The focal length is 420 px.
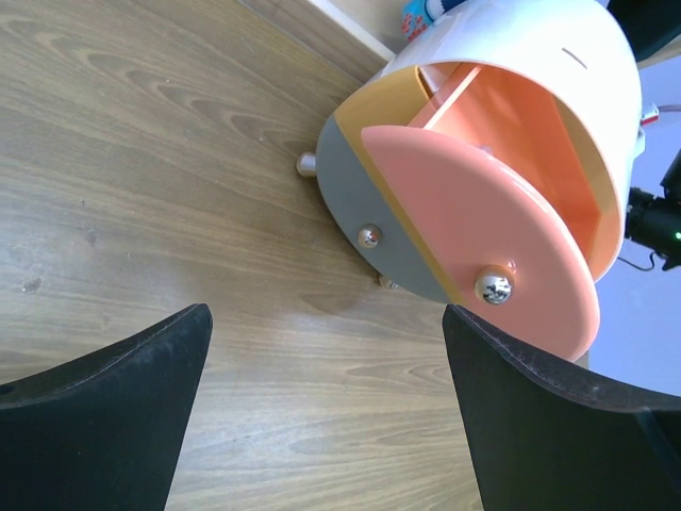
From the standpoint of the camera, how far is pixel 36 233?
0.267 metres

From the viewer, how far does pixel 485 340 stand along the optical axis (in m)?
0.108

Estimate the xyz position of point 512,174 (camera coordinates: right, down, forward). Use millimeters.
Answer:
(80, -41, 197)

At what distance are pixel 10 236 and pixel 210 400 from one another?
179mm

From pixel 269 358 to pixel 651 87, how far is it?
0.861 m

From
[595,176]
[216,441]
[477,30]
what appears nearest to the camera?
[477,30]

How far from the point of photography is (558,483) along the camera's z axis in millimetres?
73

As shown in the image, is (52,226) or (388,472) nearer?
(52,226)

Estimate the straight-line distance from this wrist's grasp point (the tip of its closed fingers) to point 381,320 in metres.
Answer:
0.327

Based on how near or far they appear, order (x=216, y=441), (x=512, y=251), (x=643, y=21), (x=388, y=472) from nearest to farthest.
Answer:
(x=512, y=251)
(x=216, y=441)
(x=643, y=21)
(x=388, y=472)

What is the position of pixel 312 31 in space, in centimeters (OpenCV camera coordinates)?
(-3.1, -22.7, 41.0)

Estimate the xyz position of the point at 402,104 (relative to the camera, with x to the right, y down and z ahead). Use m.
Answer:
(0.040, -0.104, 0.277)

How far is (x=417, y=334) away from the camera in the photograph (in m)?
0.509

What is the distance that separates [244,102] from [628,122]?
1.016ft

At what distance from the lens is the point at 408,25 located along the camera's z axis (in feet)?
1.462

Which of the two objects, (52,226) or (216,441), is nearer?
(52,226)

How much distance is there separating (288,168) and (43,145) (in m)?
0.197

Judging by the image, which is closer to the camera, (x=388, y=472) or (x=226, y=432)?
(x=226, y=432)

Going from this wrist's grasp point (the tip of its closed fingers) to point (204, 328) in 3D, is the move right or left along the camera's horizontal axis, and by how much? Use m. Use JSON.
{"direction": "left", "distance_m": 0.042}

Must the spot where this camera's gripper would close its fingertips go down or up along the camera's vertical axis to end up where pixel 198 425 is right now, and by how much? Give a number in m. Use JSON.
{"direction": "down", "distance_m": 0.110}

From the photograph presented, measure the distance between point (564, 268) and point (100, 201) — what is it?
0.301 metres

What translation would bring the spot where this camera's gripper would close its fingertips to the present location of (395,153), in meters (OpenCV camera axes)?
(0.034, -0.075, 0.071)

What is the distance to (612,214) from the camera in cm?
27.7

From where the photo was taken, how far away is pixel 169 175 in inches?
12.91

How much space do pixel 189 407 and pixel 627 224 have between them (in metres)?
0.508

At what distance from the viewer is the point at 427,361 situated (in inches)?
20.28

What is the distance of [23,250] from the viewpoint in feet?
0.859
